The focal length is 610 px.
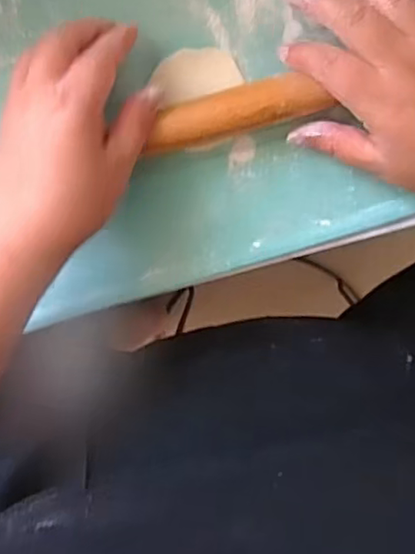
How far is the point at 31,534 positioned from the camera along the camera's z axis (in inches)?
8.52

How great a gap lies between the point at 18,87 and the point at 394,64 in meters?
0.191

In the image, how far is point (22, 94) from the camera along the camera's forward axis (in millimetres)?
303

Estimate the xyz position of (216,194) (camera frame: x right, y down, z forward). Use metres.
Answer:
(0.005, -0.050, 0.364)

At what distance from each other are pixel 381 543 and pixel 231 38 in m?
0.271

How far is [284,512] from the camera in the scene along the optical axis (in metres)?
0.209

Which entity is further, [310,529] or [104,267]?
[104,267]

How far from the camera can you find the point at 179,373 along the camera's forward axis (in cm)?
34.9

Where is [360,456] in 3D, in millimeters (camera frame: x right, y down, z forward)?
(52, 61, 224)

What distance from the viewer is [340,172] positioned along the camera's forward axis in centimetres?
35.8

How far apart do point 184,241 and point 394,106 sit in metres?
0.141

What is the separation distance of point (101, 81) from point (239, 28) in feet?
0.327

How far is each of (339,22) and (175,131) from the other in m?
0.101

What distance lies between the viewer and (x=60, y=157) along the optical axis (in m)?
0.288

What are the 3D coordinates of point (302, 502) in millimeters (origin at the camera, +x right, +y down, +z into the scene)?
(30, 73, 210)

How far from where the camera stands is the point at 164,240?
1.212 ft

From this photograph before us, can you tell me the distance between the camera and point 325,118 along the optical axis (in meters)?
0.349

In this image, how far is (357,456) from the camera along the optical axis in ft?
0.737

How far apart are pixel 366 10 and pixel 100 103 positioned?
5.54 inches
